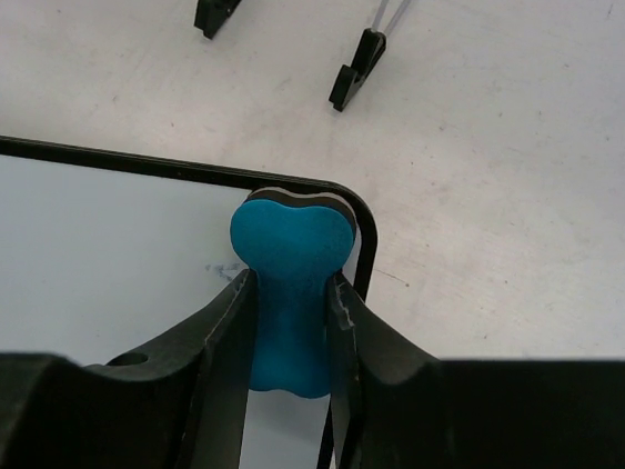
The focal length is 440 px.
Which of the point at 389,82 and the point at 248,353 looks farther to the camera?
the point at 389,82

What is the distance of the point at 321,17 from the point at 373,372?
392 mm

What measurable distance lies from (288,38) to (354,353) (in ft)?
1.219

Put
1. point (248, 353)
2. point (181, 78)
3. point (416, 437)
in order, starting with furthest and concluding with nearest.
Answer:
point (181, 78) > point (248, 353) > point (416, 437)

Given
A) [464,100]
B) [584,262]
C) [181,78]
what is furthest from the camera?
[181,78]

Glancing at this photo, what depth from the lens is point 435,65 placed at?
368 millimetres

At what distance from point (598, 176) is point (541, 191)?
0.147 feet

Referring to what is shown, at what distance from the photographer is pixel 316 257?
131 mm

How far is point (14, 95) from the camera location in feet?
1.386

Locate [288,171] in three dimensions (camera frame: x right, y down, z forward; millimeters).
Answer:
(-21, -53, 367)

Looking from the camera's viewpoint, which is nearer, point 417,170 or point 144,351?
point 144,351

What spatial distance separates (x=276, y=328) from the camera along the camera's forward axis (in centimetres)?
13.7

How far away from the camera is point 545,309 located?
31.7cm

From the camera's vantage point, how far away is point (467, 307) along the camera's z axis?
12.81 inches

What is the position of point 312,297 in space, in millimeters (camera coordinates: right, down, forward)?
(0, 19, 134)

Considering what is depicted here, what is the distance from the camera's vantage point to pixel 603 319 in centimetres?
31.1

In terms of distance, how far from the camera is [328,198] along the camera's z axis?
0.137 metres

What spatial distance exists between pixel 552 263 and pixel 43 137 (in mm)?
457

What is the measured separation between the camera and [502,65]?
0.360 m

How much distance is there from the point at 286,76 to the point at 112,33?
0.186m

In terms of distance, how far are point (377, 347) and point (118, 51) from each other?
43.5 centimetres

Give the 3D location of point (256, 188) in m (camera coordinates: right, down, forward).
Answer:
(-0.020, -0.016, 0.155)

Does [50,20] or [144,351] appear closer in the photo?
[144,351]
